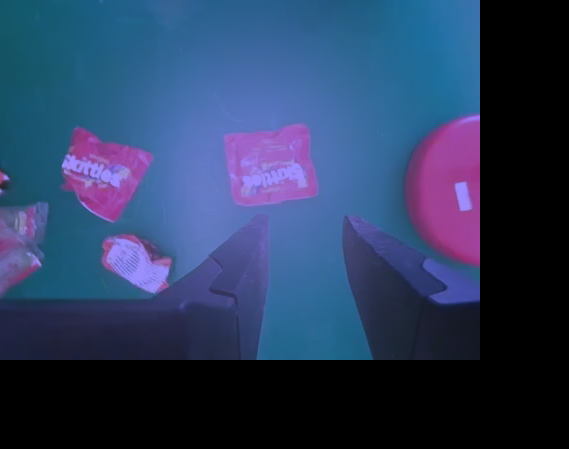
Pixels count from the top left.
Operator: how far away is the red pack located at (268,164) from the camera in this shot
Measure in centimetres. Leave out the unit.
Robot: 31.1
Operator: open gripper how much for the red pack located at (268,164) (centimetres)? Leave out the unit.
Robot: 8.0
